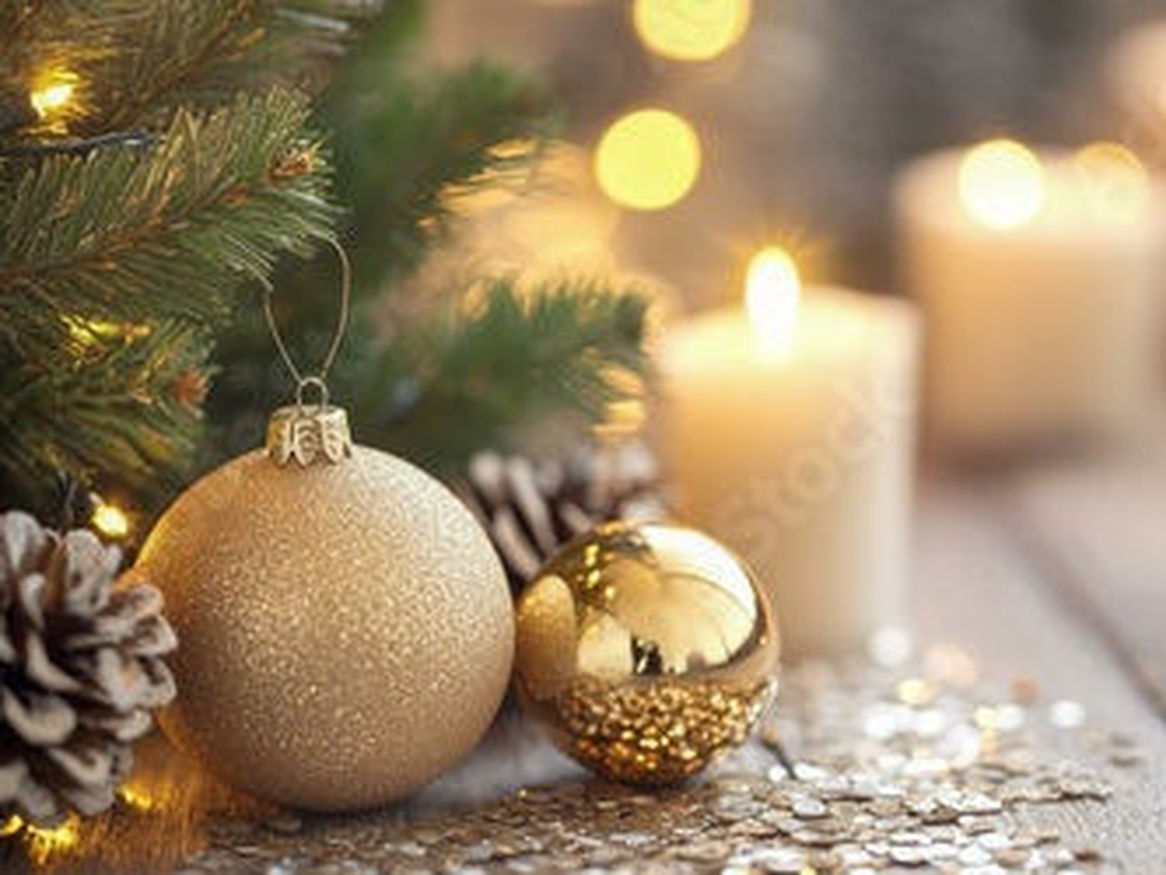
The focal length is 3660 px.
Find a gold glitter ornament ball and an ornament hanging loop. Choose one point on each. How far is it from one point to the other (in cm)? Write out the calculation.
Gold glitter ornament ball: at (327, 621), depth: about 74.5 cm
Ornament hanging loop: at (320, 414), depth: about 75.9 cm
Offset across the image: about 4.2 cm
Depth offset = 75.9 - 74.5 = 1.4 cm
Straight-line distance = sqrt(offset across the image^2 + depth offset^2) = sqrt(4.2^2 + 1.4^2) = 4.4 cm
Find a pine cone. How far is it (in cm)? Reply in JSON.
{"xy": [558, 498], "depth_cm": 85.7}
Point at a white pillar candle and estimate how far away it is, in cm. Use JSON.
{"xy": [800, 449], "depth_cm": 89.3}
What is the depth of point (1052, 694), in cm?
86.0
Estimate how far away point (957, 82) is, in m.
1.107
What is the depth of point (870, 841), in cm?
76.1
